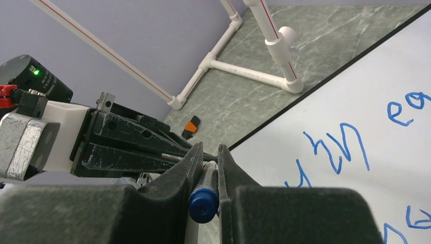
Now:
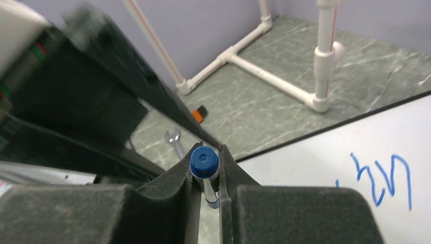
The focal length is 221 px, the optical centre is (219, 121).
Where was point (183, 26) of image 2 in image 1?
[158, 49]
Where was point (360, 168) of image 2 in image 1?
[315, 142]
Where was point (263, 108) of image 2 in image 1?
[247, 103]
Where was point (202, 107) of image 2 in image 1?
[195, 116]
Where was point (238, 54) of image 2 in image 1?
[217, 57]
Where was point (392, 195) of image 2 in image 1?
[349, 161]
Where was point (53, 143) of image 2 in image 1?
moved
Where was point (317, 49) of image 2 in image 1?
[266, 40]
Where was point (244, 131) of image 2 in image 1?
[234, 129]
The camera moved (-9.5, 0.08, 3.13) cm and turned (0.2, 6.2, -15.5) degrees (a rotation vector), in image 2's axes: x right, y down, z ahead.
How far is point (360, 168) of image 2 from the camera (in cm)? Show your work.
Match in image 1: (315, 142)
Lens distortion: small
With the camera's turn undone = (315, 142) rotated by (-0.2, -6.2, 15.5) degrees = (279, 163)
Shift in x = 279 - 360 = -81 px
Pixels from centre = 279 - 219 = 60 px
Depth = (focal length * move right - pixels from centre * move ahead) / shift = (221 * (-9.5) - 60 * 3.13) / (-81) = (-2099.5 - 187.8) / (-81) = -2287.3 / (-81) = 28.2 cm
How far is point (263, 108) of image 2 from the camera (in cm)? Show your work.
Match in image 1: (247, 103)
Lens distortion: small
With the camera's turn undone = (247, 103) rotated by (-0.2, -6.2, 15.5) degrees = (227, 109)
Shift in x = 227 - 263 = -36 px
Pixels from centre = 227 - 219 = 8 px
Depth = (focal length * move right - pixels from centre * move ahead) / shift = (221 * (-9.5) - 8 * 3.13) / (-36) = (-2099.5 - 25.04) / (-36) = -2124.54 / (-36) = 59.0 cm
